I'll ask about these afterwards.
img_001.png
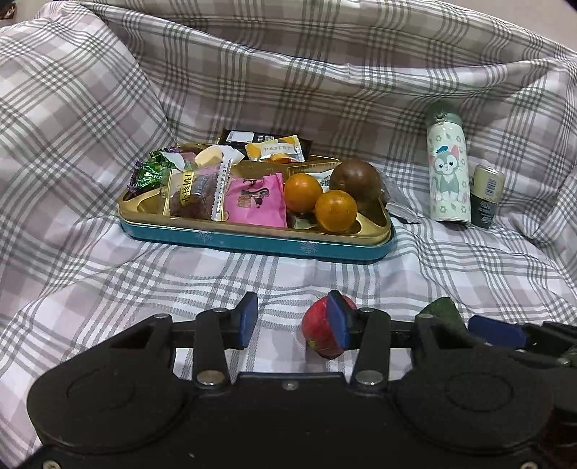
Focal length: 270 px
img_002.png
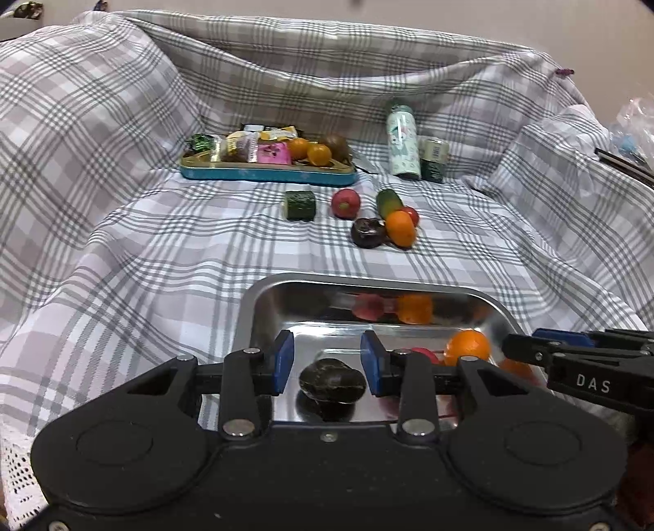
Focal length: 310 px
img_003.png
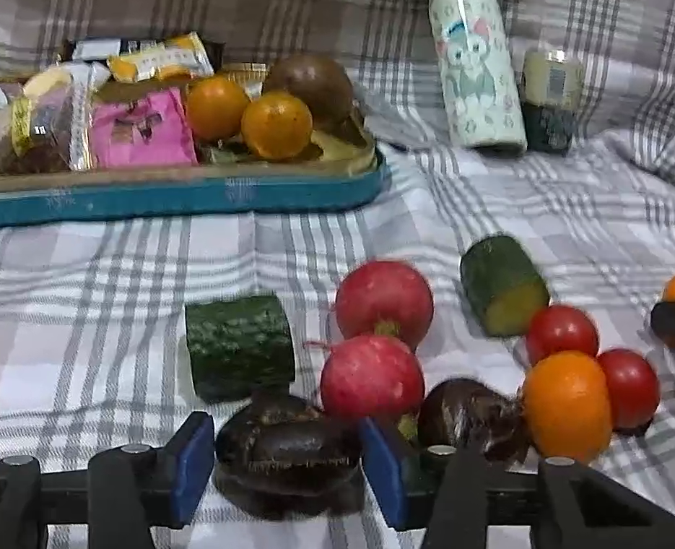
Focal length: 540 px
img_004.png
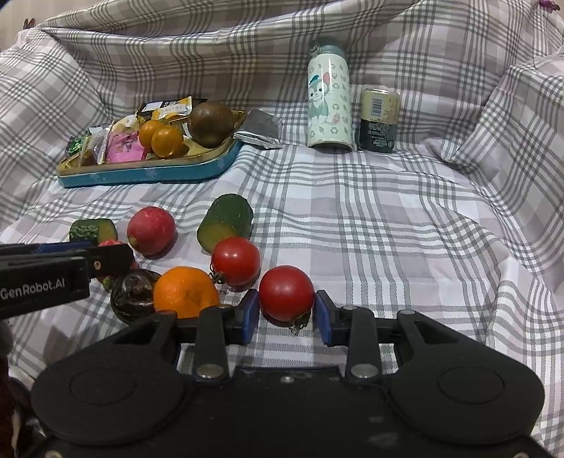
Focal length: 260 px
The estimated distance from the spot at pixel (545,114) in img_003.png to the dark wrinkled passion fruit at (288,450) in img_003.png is 40.8 cm.
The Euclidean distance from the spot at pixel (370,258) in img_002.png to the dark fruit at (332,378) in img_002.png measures 17.4 cm.
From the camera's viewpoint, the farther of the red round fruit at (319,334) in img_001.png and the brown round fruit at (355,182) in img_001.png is the brown round fruit.
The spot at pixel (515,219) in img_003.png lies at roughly 34.3 cm from the camera.
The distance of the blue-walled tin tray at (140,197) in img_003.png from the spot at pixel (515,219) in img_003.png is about 23.4 cm.
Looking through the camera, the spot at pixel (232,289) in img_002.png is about 25.9 cm away.
